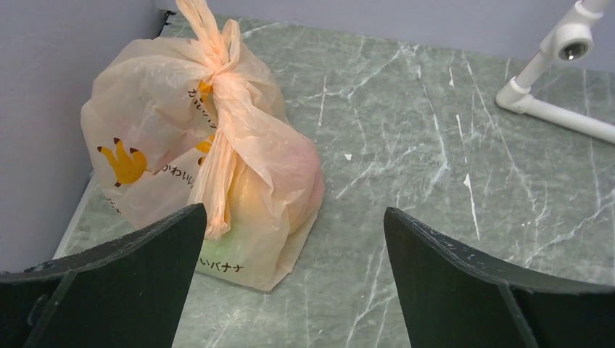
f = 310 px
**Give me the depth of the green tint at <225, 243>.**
~11.9 in.

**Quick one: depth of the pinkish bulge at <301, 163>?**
~12.0 in.

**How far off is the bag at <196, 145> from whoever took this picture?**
~13.8 in.

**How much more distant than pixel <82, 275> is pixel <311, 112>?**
~16.3 in.

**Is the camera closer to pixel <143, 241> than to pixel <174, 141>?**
Yes.

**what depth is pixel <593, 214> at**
~17.6 in.

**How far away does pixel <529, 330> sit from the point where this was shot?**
~2.2 in.

